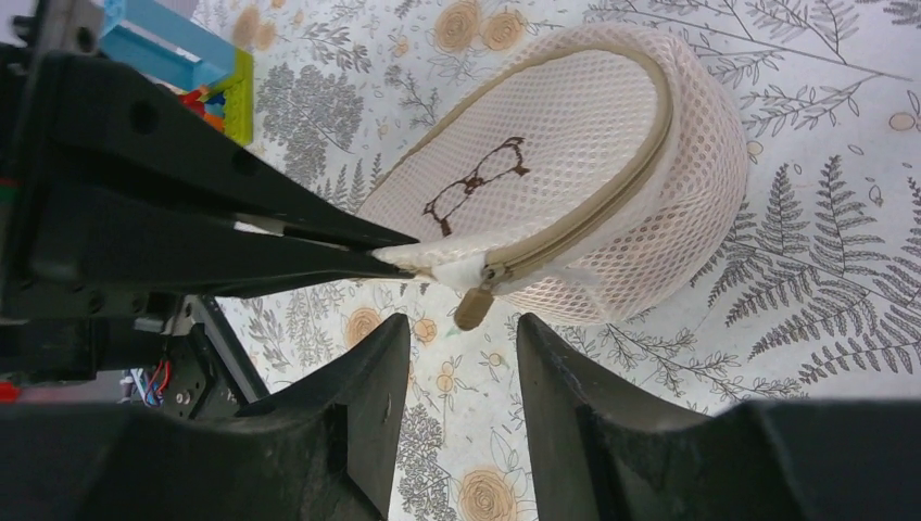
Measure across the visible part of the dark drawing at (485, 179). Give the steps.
True size ~ 4.8 cm
Edges: (435, 220), (521, 151)
Size in the image = sqrt((521 - 435)**2 + (220 - 151)**2) = 110 px
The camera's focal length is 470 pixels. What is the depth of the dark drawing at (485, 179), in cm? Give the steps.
Depth = focal length * true size / size in the image = 470 * 4.8 / 110 = 20.5 cm
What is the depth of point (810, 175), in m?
0.22
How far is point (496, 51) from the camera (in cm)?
32.0
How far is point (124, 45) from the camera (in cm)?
42.2
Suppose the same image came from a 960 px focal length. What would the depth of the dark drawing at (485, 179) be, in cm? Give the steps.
Depth = focal length * true size / size in the image = 960 * 4.8 / 110 = 41.9 cm
